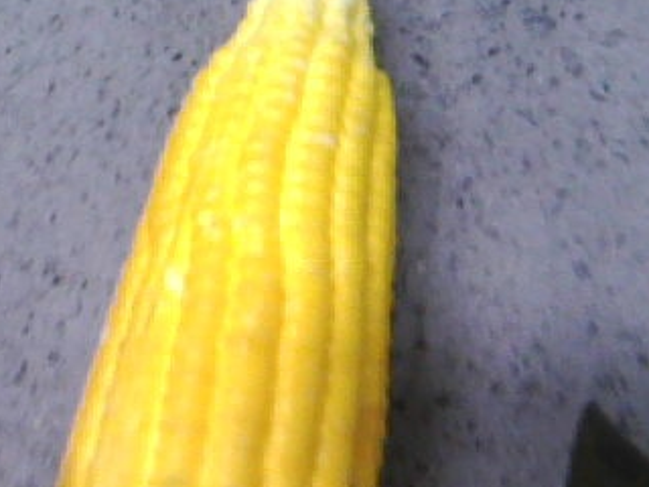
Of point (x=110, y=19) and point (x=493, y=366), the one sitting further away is point (x=110, y=19).
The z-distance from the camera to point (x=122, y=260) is 20.2 centimeters.
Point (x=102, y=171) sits 21.0 centimeters from the camera.
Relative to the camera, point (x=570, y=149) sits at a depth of 20.7 centimeters.
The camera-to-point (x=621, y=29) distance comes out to 21.7 centimeters.
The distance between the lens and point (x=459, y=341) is 19.1 centimeters.
